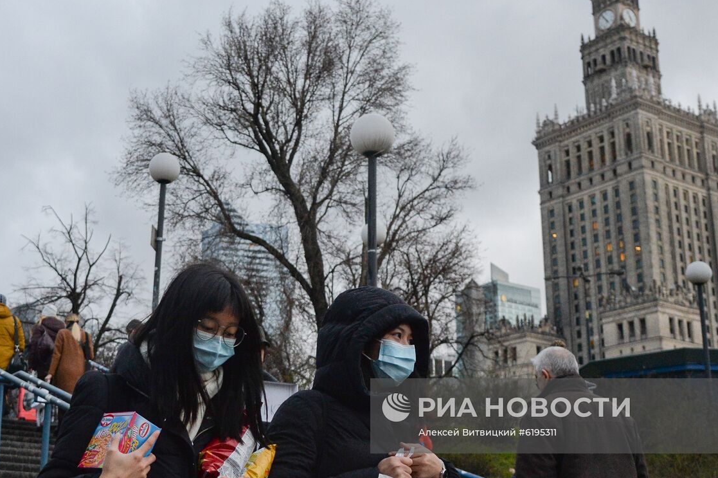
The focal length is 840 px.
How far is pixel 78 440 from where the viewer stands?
8.70ft

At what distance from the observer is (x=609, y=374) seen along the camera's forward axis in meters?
27.3

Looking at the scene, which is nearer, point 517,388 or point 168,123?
point 517,388

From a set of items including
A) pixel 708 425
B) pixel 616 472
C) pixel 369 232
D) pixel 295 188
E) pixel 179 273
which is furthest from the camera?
pixel 295 188

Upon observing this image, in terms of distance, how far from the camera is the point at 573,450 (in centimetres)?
443

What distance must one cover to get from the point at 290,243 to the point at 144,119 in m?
5.35

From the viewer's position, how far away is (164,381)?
9.10ft

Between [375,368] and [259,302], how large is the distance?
18.1 metres

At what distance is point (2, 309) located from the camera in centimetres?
1119

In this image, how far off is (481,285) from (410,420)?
2157 cm

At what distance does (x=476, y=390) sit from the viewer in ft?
51.6

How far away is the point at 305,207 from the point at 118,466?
19.6m

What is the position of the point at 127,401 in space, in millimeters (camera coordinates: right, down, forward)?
(-750, 524, 2756)

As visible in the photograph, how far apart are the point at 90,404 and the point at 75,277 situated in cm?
2674

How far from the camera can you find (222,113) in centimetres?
2331

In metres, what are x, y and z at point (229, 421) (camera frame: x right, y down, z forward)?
(-0.44, 0.62, 2.91)

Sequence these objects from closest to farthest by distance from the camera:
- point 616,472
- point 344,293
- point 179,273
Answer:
point 179,273 < point 344,293 < point 616,472

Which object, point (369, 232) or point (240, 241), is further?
point (240, 241)

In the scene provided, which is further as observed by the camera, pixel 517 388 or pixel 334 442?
pixel 517 388

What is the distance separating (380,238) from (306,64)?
680 cm

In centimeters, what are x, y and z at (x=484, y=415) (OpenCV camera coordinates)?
(164, 230, 1104)

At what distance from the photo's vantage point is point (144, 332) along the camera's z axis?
9.52ft

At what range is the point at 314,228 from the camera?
21485 mm
